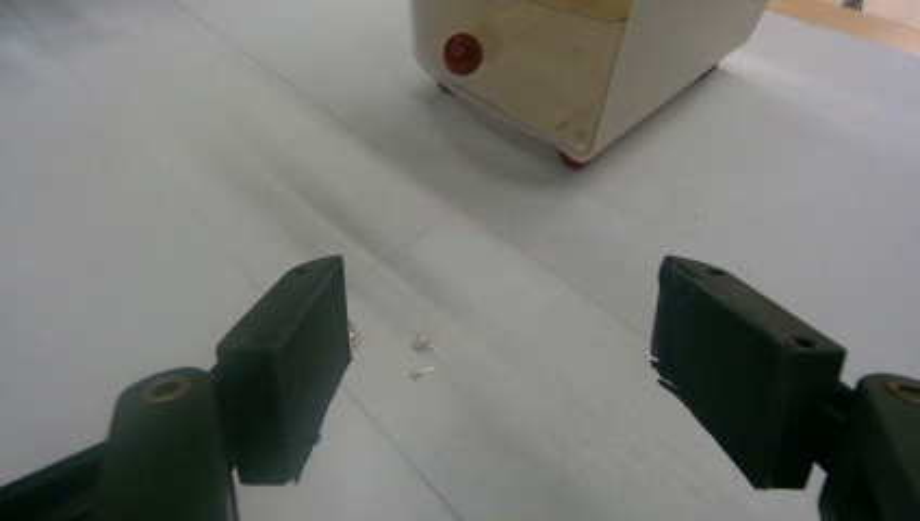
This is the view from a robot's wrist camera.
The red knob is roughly 1.7 cm across.
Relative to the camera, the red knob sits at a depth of 20.0 cm.
